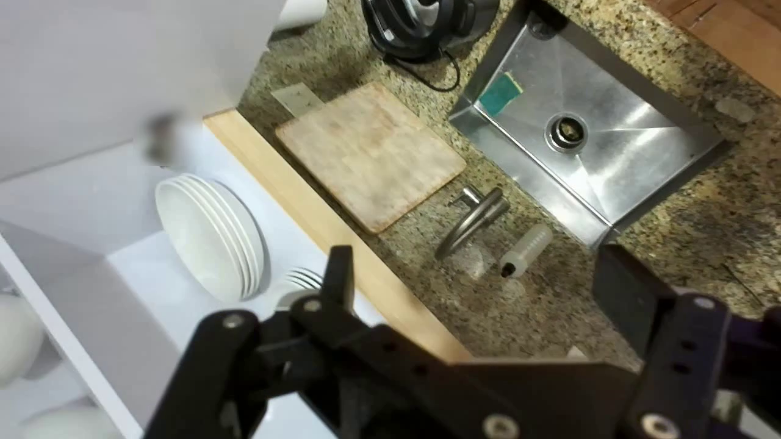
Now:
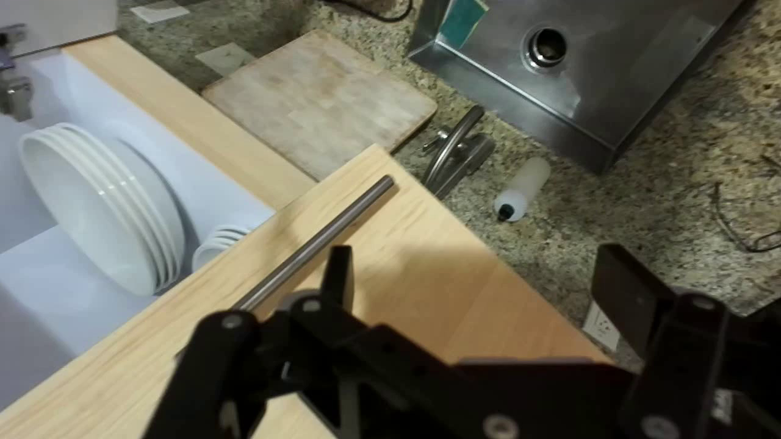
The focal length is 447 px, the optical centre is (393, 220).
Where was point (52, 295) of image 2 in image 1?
[154, 289]
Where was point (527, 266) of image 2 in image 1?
[519, 316]
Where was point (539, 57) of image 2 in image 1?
[560, 138]
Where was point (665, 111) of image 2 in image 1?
[652, 212]
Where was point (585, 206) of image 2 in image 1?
[577, 271]
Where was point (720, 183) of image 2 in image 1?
[687, 278]
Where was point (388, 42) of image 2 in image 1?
[433, 105]
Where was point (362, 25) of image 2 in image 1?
[413, 87]
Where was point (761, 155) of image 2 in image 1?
[722, 263]
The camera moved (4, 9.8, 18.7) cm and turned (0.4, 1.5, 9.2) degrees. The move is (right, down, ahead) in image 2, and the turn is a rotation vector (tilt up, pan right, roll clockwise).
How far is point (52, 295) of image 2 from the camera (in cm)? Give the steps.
Same point in image 1: (154, 289)
Lens distortion: small
Corrected for the turn = (154, 289) rotated by (-0.4, -1.5, -9.2) degrees = (153, 332)
Shift in x = 153 - 52 = 101 px
Pixels from centre = 153 - 393 = -240 px
Depth = (focal length * move right - pixels from centre * move ahead) / shift = (447 * 4 - (-240) * 18.7) / 101 = (1788 - (-4488)) / 101 = 6276 / 101 = 62.1 cm
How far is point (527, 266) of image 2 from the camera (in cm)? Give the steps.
Same point in image 1: (519, 316)
Lens distortion: small
Corrected for the turn = (519, 316) rotated by (-0.4, -1.5, -9.2) degrees = (521, 298)
Shift in y = 298 - 266 = 32 px
Pixels from centre = 298 - 220 = 78 px
Depth = (focal length * move down - pixels from centre * move ahead) / shift = (447 * 9.8 - 78 * 18.7) / 32 = (4380.6 - 1458.6) / 32 = 2922 / 32 = 91.3 cm
